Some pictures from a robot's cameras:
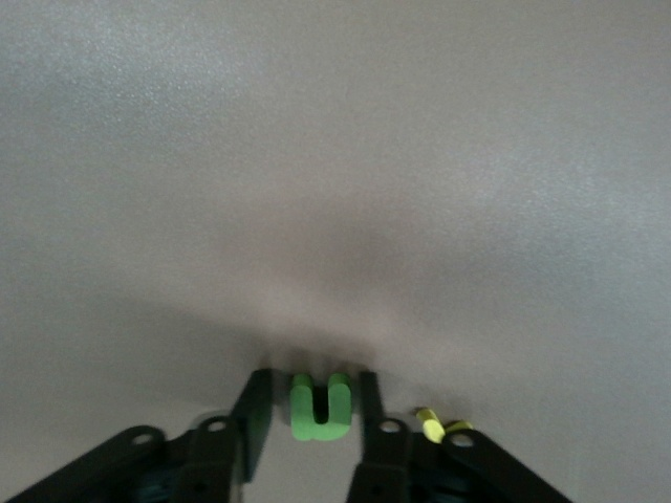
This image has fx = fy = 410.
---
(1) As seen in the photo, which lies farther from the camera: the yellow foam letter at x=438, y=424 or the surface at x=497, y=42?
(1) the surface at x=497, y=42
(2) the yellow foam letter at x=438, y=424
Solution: (2)
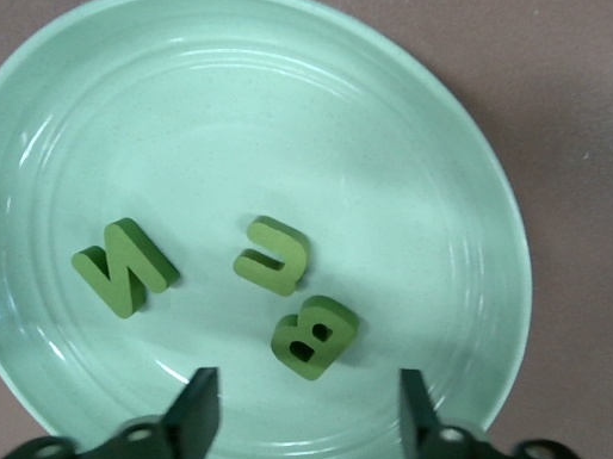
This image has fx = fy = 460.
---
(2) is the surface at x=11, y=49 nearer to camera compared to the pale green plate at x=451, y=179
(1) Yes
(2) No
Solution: (2)
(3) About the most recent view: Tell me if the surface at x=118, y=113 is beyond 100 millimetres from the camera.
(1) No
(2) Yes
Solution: (2)
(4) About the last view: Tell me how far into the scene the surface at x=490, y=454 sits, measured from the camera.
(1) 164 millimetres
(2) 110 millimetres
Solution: (2)
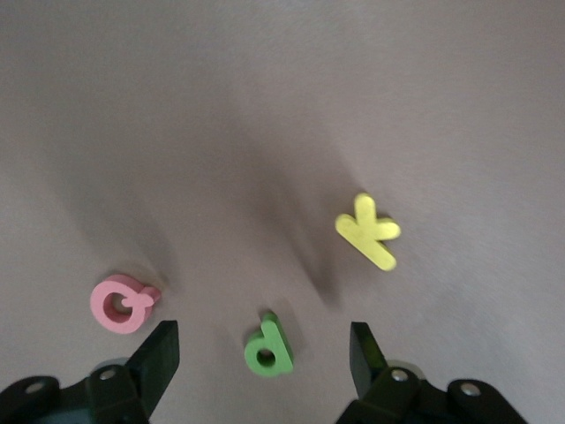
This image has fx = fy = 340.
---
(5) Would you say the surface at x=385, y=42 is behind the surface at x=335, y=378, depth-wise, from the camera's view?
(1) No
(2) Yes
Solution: (1)
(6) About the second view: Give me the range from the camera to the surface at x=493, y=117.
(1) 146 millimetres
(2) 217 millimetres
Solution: (1)
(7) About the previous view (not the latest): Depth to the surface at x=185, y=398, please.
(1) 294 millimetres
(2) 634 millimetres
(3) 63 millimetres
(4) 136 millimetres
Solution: (4)
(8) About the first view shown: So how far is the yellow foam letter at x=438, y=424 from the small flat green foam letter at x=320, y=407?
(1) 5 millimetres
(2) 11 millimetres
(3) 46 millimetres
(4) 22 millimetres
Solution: (3)
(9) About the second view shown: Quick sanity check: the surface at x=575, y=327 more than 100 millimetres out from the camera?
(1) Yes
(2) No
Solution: (1)
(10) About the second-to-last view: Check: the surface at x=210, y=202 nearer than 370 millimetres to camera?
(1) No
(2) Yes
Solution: (2)
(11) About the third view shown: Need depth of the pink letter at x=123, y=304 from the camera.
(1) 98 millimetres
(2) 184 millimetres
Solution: (2)
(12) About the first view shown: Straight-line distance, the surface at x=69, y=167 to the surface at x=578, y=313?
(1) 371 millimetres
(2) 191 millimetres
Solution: (2)
